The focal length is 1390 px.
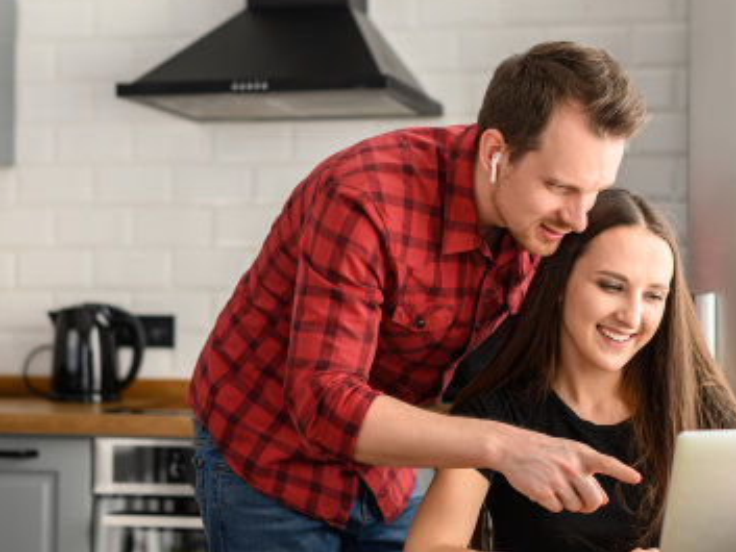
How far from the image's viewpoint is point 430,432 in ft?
5.23

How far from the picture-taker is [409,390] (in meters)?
2.19

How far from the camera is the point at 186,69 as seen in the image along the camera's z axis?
336 cm

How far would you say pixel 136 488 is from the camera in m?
3.18

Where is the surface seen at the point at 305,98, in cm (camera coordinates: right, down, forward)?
(-15, -43, 338)

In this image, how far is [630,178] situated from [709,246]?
0.62m

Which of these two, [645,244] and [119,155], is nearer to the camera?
[645,244]

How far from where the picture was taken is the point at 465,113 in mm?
3563

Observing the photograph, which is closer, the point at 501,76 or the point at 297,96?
the point at 501,76

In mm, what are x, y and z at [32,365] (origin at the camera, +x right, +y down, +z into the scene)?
(-906, 242, 3846)

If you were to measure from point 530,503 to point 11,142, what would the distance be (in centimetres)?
235

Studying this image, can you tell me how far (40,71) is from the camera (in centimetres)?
385

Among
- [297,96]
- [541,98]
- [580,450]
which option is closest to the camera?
[580,450]

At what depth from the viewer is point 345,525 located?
2.20 metres

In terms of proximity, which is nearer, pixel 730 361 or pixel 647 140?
pixel 730 361

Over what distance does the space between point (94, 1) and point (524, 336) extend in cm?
215

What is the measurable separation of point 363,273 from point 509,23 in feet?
6.06

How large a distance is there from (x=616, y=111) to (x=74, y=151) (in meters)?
2.38

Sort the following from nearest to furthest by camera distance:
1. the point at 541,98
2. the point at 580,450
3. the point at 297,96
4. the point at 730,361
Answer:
the point at 580,450
the point at 541,98
the point at 730,361
the point at 297,96

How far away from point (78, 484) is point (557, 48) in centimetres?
189

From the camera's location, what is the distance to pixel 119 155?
379 cm

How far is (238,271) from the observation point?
3.71 m

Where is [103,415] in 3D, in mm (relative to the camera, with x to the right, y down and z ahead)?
(-596, 315, 3199)
